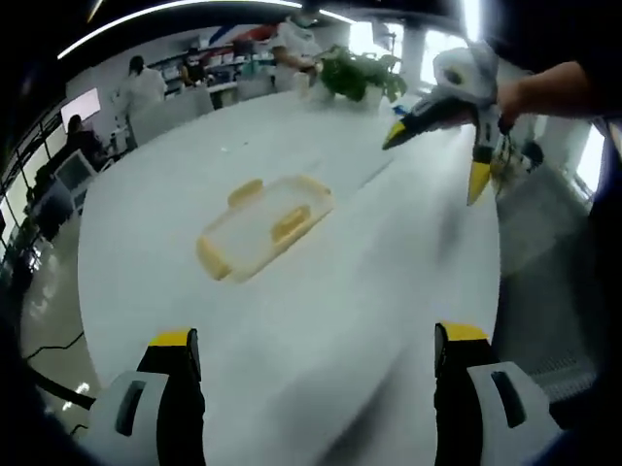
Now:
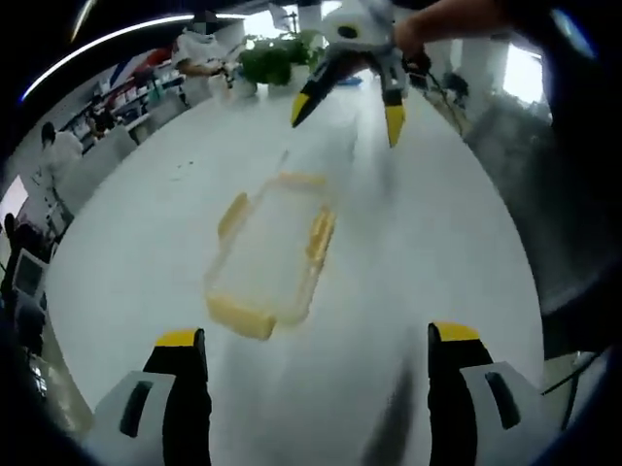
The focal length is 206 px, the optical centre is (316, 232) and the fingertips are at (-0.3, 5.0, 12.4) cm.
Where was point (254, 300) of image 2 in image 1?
[227, 252]
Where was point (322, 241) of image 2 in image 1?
[290, 231]
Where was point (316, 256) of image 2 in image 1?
[280, 240]
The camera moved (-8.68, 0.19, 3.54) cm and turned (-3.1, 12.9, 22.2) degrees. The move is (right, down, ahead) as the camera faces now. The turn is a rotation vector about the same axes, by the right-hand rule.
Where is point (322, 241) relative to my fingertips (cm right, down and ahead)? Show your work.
In image 1: (290, 231)
Lens distortion: small
Without the rotation = (290, 231) rotated by (3.1, -12.9, -22.2) degrees = (241, 239)
Shift in x = 241 - 322 = -81 px
Pixels from centre = 241 - 316 = -75 px
Depth = (focal length × move right - pixels from centre × move ahead) / shift = (206 × (-8.68) - (-75) × 3.54) / (-81) = (-1788.08 - (-265.5)) / (-81) = -1522.58 / (-81) = 18.8 cm
Right of the camera = (x - centre x) × depth / focal length = (322 - 316) × 18.8 / 206 = 0.5 cm
Down from the camera = (y - centre y) × depth / focal length = (241 - 232) × 18.8 / 206 = 0.8 cm
Offset = (right, down, depth) - fingertips = (0.5, 0.8, 18.8) - (-0.3, 5.0, 12.4) = (0.8, -4.2, 6.4) cm
If I closed now, would that point be between the fingertips? no
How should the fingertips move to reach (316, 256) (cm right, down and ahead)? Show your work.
In image 1: (280, 240)
Lens distortion: small
Without the rotation = (280, 240) rotated by (3.1, -12.9, -22.2) degrees = (235, 252)
Shift in x = 235 - 316 = -81 px
Pixels from centre = 235 - 316 = -81 px
Depth = (focal length × move right - pixels from centre × move ahead) / shift = (206 × (-8.68) - (-81) × 3.54) / (-81) = (-1788.08 - (-286.74)) / (-81) = -1501.34 / (-81) = 18.5 cm
Right of the camera = (x - centre x) × depth / focal length = (316 - 316) × 18.5 / 206 = 0.0 cm
Down from the camera = (y - centre y) × depth / focal length = (256 - 232) × 18.5 / 206 = 2.2 cm
Offset = (right, down, depth) - fingertips = (0.0, 2.2, 18.5) - (-0.3, 5.0, 12.4) = (0.3, -2.8, 6.1) cm
If I closed now, would that point be between the fingertips? no
